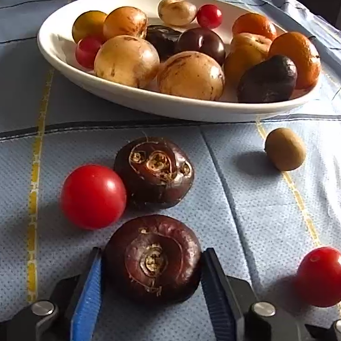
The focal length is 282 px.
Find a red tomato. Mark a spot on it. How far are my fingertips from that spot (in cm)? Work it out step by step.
Where the fingertips would meet: at (152, 260), depth ~ 13.1 cm
Red tomato: at (93, 196), depth ~ 11.8 cm
Forward = object depth - fingertip depth = 11.8 - 13.1 = -1.3 cm
Right of the fingertips ~ -2.5 cm
Down from the fingertips ~ -3.1 cm
Distance = sqrt(forward**2 + right**2 + down**2) = sqrt((-1.3)**2 + (-2.5)**2 + (-3.1)**2) = 4.2 cm
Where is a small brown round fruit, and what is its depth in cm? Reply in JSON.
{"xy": [284, 149], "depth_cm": 16.0}
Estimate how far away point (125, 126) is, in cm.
18.3
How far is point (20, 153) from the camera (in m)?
0.162
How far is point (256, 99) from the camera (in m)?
0.169
